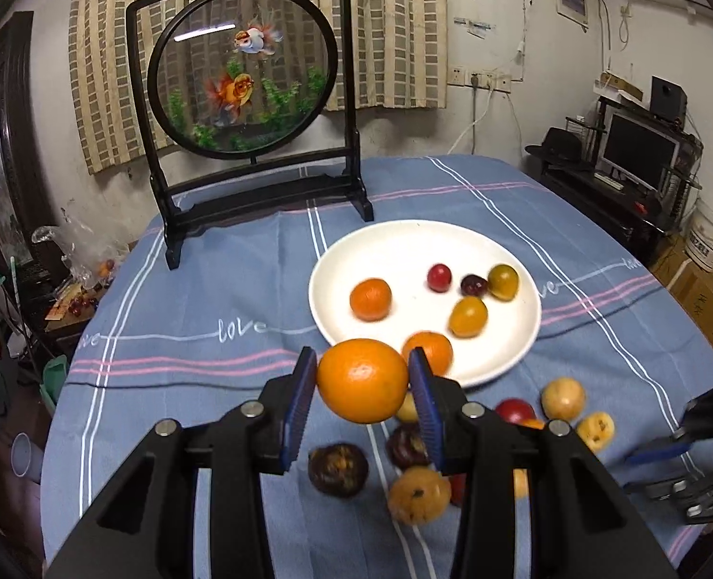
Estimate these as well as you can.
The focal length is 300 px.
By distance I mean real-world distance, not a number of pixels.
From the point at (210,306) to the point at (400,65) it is 92.3 centimeters.
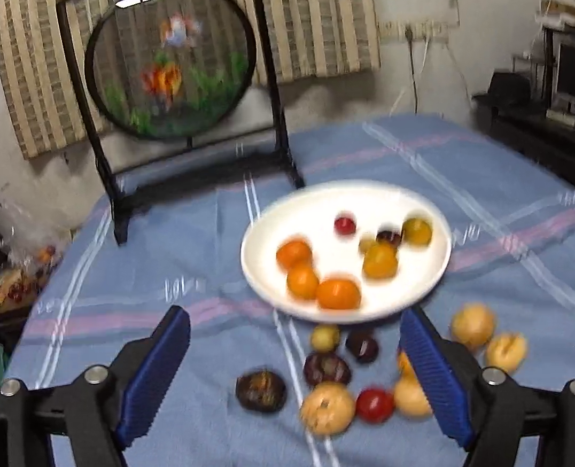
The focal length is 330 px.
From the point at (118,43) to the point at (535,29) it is 182.3 centimeters.
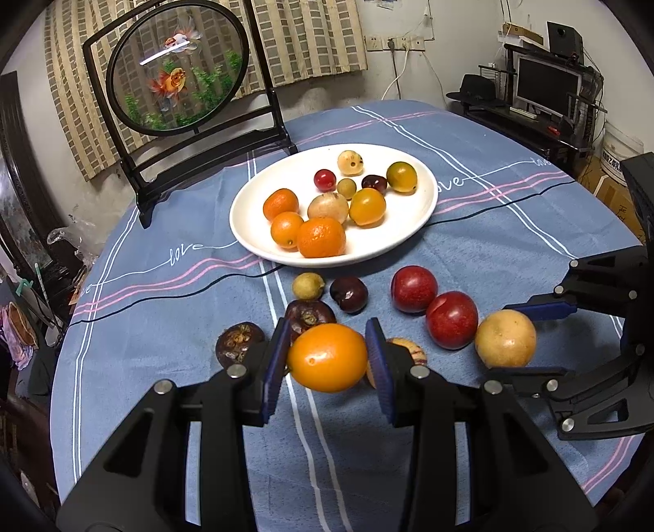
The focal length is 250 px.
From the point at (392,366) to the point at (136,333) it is 28.7 centimeters.
